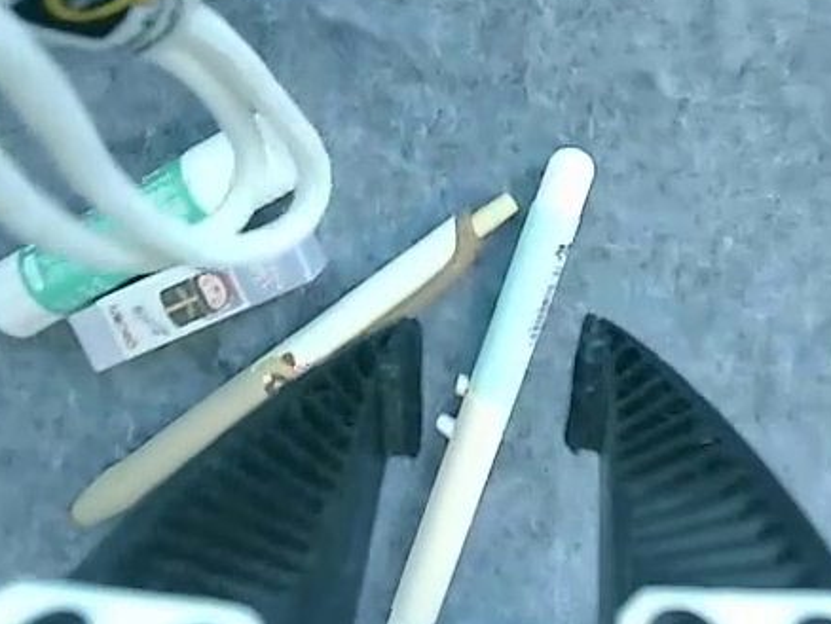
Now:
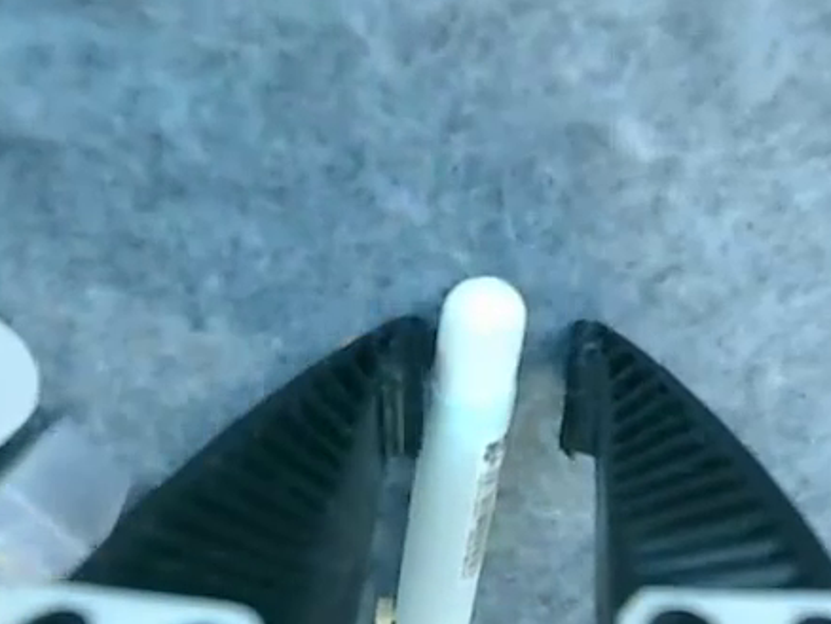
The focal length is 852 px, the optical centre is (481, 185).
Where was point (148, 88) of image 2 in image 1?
[422, 16]
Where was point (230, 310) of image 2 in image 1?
[426, 152]
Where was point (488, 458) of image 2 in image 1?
[560, 253]
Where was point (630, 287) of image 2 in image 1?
[652, 180]
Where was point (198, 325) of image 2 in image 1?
[406, 156]
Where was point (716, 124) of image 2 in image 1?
[709, 84]
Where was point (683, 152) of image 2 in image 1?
[691, 97]
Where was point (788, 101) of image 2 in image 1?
[747, 79]
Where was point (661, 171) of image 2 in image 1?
[677, 106]
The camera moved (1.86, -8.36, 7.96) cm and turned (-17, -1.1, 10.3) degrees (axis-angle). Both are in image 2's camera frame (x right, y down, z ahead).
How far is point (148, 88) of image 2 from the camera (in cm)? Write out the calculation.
Match in image 1: (422, 16)
Lens distortion: small
Corrected for the turn = (422, 16) rotated by (17, 1.1, -10.3) degrees = (376, -256)
Disparity in y = -256 − 88 = -344 px
Pixels from centre = -256 − 185 = -441 px
Depth = (focal length × move down − pixels from centre × move ahead) / disparity = (852 × (-8.36) − (-441) × 7.96) / (-344) = (-7122.72 − (-3510.36)) / (-344) = -3612.36 / (-344) = 10.5 cm
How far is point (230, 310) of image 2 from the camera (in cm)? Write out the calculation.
Match in image 1: (426, 152)
Lens distortion: small
Corrected for the turn = (426, 152) rotated by (17, 1.1, -10.3) degrees = (411, -101)
Disparity in y = -101 − 310 = -411 px
Pixels from centre = -101 − 185 = -286 px
Depth = (focal length × move down − pixels from centre × move ahead) / disparity = (852 × (-8.36) − (-286) × 7.96) / (-411) = (-7122.72 − (-2276.56)) / (-411) = -4846.16 / (-411) = 11.8 cm
